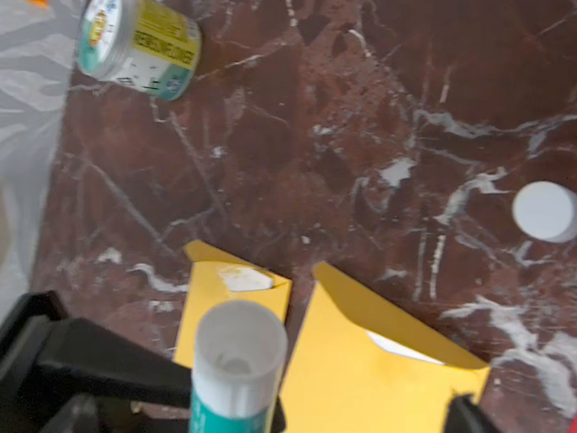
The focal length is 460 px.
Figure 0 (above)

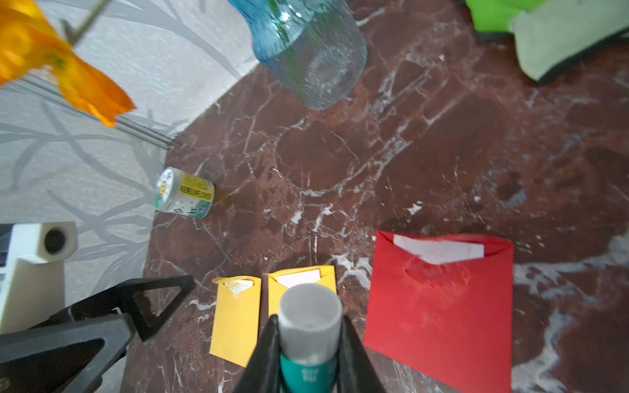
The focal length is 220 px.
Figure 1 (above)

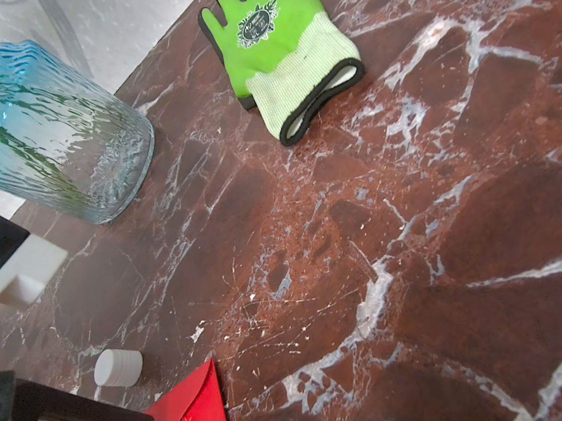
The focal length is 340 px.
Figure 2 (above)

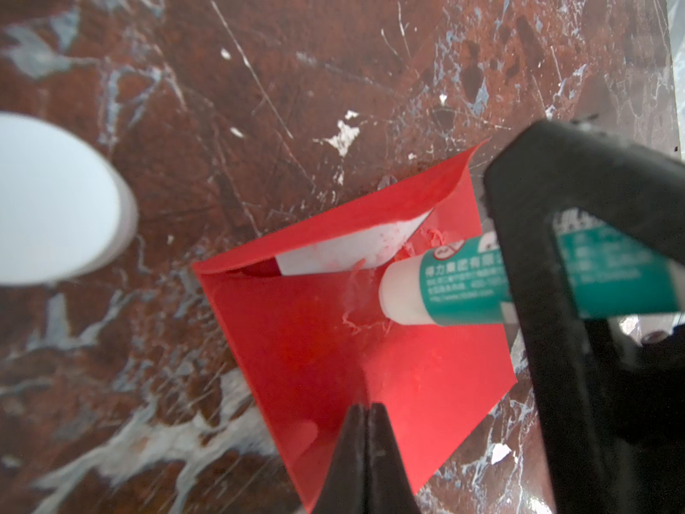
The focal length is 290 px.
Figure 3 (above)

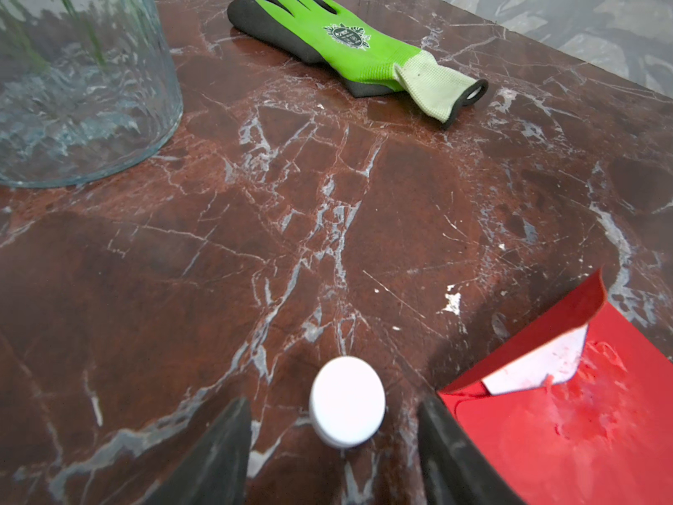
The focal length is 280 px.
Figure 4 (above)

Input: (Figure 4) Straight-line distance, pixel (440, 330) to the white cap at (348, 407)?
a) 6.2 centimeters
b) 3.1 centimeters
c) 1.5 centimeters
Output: a
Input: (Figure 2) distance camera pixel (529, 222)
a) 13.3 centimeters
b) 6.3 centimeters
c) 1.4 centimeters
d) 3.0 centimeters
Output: a
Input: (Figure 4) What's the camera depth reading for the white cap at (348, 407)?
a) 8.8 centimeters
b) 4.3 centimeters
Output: a
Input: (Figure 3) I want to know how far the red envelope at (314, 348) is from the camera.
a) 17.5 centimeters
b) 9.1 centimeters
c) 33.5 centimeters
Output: b
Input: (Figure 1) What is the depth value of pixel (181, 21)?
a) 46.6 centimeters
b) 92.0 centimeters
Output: a
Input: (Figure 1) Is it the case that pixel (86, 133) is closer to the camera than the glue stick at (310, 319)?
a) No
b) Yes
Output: a
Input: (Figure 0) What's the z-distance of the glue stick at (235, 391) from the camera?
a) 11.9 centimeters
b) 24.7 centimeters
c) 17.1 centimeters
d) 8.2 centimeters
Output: a
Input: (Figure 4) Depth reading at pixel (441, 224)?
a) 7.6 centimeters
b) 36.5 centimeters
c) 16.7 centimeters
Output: c
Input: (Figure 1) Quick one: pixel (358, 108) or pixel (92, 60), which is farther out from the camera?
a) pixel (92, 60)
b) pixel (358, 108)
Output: a
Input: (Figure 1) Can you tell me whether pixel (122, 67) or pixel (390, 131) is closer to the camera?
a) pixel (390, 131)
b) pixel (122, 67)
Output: a
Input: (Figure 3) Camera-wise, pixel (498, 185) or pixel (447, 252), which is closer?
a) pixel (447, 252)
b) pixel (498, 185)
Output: b
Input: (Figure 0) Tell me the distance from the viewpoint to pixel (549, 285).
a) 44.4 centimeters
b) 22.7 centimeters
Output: b
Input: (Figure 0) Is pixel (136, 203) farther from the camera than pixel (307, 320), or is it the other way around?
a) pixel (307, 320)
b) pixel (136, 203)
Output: b
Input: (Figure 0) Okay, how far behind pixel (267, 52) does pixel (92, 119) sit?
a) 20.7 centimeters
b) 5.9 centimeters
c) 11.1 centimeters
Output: a
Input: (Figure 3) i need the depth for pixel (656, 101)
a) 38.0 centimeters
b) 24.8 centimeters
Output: b
